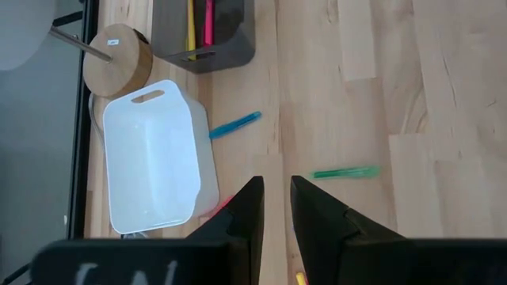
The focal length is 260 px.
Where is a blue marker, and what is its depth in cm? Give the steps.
Pixel: (226, 129)
Edges: (209, 136), (260, 114)
Apparent size = √((260 - 209)² + (136 - 114)²) = 56 px
Real size ≈ 8.8 cm
Distance = focal length × real size / apparent size = 260 × 8.8 / 56 = 40.9 cm
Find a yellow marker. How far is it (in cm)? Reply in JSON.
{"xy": [191, 32], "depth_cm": 43.5}
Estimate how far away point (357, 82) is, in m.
0.346
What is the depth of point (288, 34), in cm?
38.9
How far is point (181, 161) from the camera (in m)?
0.420
